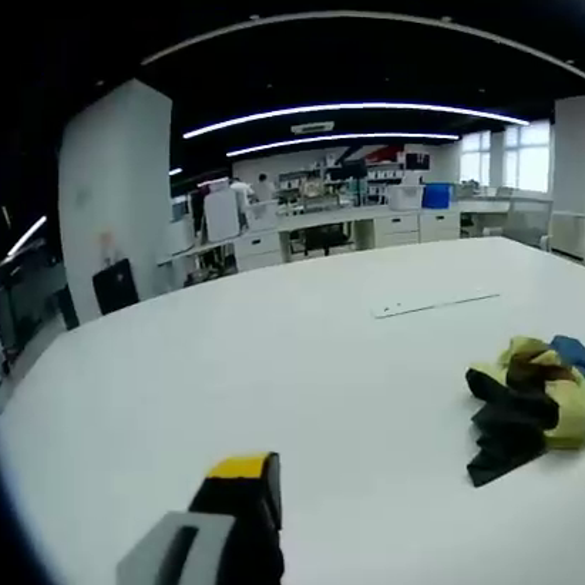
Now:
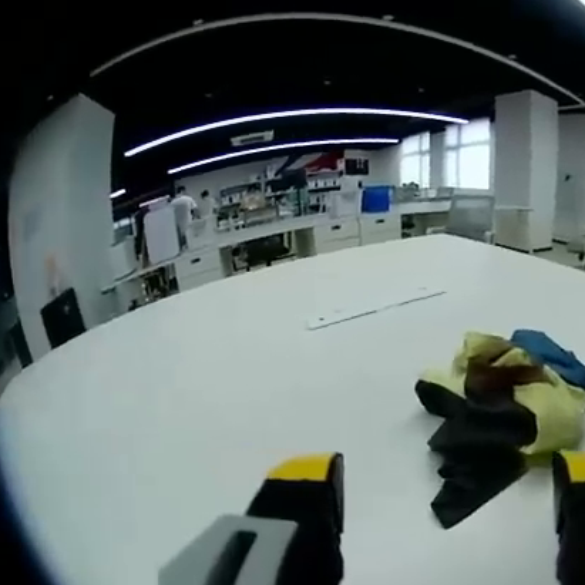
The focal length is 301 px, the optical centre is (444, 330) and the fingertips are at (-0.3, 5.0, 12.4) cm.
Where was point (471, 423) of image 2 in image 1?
[508, 407]
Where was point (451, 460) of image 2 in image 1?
[489, 433]
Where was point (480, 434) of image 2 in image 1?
[514, 416]
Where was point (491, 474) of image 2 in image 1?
[519, 449]
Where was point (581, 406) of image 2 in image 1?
out of view
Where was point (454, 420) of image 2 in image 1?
[494, 403]
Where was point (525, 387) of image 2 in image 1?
[555, 383]
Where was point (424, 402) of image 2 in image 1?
[472, 386]
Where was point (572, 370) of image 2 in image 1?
out of view
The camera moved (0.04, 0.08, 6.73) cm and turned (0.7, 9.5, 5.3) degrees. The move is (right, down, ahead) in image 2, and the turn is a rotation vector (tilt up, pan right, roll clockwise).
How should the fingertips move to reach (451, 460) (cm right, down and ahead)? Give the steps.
Same point in image 1: (489, 433)
Lens distortion: too large to triangulate
Depth by eye ~ 24.4 cm
Right of the camera ~ 0.7 cm
Down from the camera ~ 11.3 cm
Offset = (right, down, depth) - fingertips = (0.7, 11.3, 24.4) - (-0.3, 5.0, 12.4) = (1.0, 6.3, 12.0) cm
Between the fingers? no
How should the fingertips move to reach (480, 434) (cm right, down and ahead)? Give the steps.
Same point in image 1: (514, 416)
Lens distortion: small
Without the rotation = (514, 416) rotated by (-0.7, -9.5, -5.3) degrees = (471, 413)
Disparity in y = 413 - 434 = -21 px
Pixels from centre = 413 - 330 = 83 px
Depth = (focal length * move down - pixels from centre * move ahead) / disparity = (301 * 0.08 - 83 * 6.73) / (-21) = (24.08 - 558.59) / (-21) = -534.51 / (-21) = 25.5 cm
Right of the camera ~ 3.3 cm
Down from the camera ~ 9.2 cm
Offset = (right, down, depth) - fingertips = (3.3, 9.2, 25.5) - (-0.3, 5.0, 12.4) = (3.6, 4.2, 13.1) cm
Between the fingers? no
